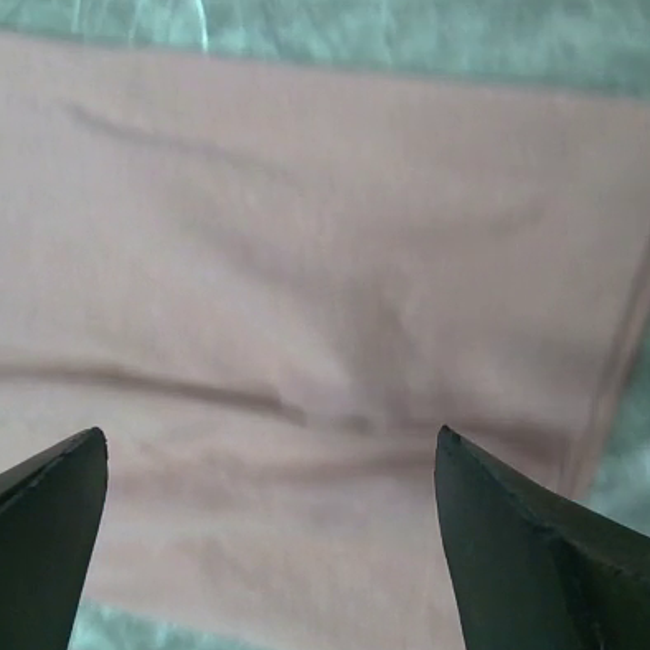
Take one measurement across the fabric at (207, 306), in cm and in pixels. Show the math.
True span: about 22.9 cm
Edge pixels: (175, 621), (232, 62)
Apparent span = sqrt((232 - 175)^2 + (621 - 62)^2) = 562 px
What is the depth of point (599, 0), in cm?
19.1
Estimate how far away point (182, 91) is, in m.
0.235
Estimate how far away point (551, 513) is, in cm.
9.4
